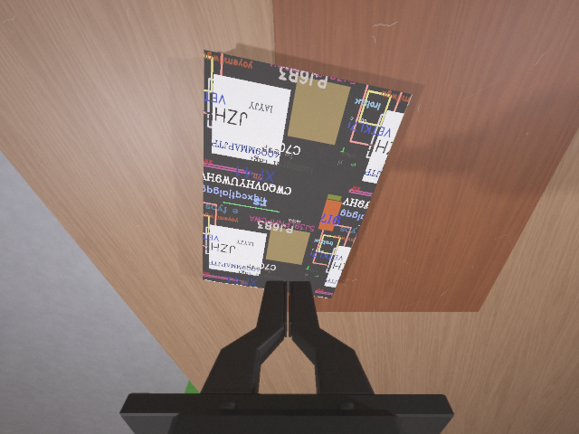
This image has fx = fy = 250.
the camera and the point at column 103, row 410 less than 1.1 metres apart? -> no
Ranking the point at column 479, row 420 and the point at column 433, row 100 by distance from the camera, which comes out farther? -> the point at column 479, row 420
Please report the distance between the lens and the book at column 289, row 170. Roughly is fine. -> around 0.21 metres
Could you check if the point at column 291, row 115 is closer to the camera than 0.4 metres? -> yes
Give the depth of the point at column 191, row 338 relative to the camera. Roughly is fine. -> around 0.38 metres
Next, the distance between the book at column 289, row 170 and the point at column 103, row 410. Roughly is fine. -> around 2.85 metres
